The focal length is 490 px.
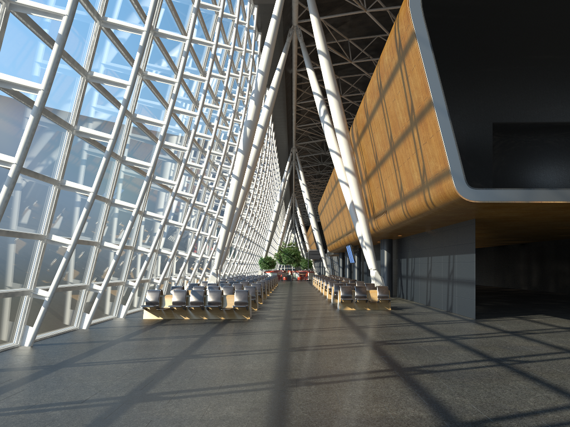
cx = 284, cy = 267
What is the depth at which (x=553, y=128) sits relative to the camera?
17.8 m

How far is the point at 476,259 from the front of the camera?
43.0 meters

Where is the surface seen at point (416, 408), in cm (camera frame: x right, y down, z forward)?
(147, 159, 547)

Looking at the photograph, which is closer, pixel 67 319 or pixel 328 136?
pixel 67 319

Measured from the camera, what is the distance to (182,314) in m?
14.9

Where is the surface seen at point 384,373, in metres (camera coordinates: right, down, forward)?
(1.48, 1.59, 7.29)

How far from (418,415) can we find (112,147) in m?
7.69

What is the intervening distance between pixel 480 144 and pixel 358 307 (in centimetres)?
712

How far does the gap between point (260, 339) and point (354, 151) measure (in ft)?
45.1

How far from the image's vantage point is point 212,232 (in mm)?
28347

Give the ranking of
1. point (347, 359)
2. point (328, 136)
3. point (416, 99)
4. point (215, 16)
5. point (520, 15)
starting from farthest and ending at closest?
point (328, 136), point (215, 16), point (520, 15), point (416, 99), point (347, 359)

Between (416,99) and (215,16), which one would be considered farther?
(215,16)

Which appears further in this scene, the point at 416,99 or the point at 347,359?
the point at 416,99

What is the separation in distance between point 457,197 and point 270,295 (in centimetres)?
1672

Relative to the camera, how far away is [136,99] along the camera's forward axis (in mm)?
12417

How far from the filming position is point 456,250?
16442 mm

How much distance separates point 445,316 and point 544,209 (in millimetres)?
4657

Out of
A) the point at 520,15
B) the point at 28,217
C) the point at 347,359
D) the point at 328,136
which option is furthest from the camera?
the point at 328,136

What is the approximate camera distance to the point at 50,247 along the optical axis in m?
10.2

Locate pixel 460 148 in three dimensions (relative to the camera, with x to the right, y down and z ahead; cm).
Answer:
(605, -410, 1696)

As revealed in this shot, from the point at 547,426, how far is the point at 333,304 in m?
15.8

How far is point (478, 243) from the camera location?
99.3 ft

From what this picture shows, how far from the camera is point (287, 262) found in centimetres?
5478
